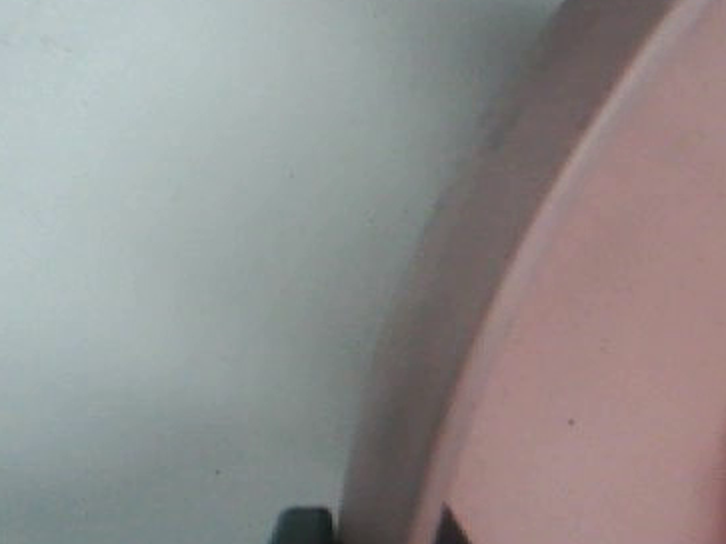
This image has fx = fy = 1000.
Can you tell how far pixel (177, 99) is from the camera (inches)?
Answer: It's roughly 7.8 in from the lens.
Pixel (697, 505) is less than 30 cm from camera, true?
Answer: Yep
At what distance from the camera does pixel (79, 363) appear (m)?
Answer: Roughly 0.195 m.
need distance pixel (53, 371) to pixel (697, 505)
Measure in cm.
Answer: Best guess: 11.9 cm.
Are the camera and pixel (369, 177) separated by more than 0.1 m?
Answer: Yep
